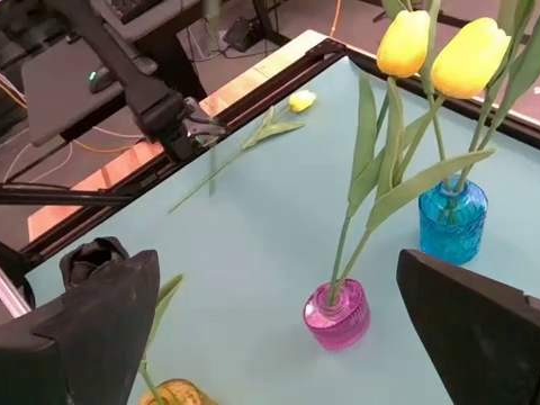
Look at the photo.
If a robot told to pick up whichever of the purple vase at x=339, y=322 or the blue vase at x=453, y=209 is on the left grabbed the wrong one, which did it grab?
the blue vase
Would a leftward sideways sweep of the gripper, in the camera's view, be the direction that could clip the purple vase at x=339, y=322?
no
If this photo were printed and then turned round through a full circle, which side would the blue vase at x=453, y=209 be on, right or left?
right
